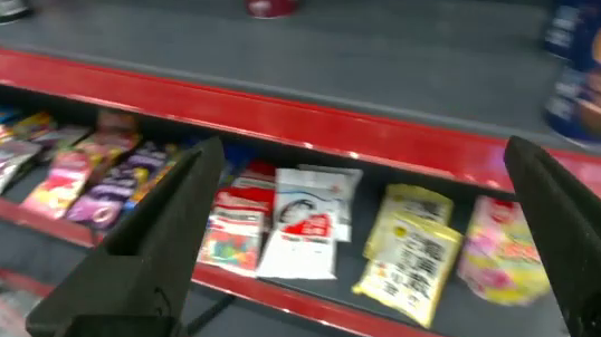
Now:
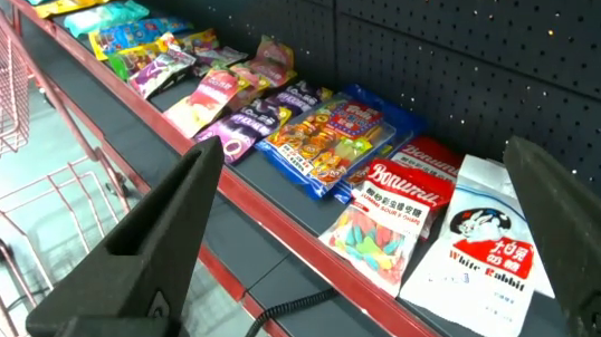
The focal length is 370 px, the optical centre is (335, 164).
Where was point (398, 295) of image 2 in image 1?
[257, 275]
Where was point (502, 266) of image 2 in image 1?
[312, 233]
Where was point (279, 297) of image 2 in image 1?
[187, 319]
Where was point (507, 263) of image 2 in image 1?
[316, 230]
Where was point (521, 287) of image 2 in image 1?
[325, 242]
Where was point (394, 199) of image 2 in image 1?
[238, 213]
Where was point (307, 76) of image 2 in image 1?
[151, 135]
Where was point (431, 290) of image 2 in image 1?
[276, 264]
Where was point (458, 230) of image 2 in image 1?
[282, 220]
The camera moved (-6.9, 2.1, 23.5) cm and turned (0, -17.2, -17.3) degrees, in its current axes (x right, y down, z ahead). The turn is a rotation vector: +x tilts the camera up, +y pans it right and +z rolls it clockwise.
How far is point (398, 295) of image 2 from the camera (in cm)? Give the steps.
Same point in image 1: (257, 275)
Lens distortion: small
Without the rotation = (257, 275) rotated by (0, 17.2, 17.3) degrees = (339, 261)
Parallax in x = 339 - 398 = -59 px
Pixels from centre = 339 - 335 = 4 px
Depth = (focal length × move right - pixels from centre × move ahead) / parallax = (370 × (-6.9) - 4 × 23.5) / (-59) = (-2553 - 94) / (-59) = -2647 / (-59) = 44.9 cm
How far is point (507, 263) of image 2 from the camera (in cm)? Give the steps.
Same point in image 1: (316, 230)
Lens distortion: small
Without the rotation = (316, 230) rotated by (0, 17.2, 17.3) degrees = (408, 240)
Parallax in x = 408 - 507 = -99 px
Pixels from centre = 408 - 335 = 73 px
Depth = (focal length × move right - pixels from centre × move ahead) / parallax = (370 × (-6.9) - 73 × 23.5) / (-99) = (-2553 - 1715.5) / (-99) = -4268.5 / (-99) = 43.1 cm
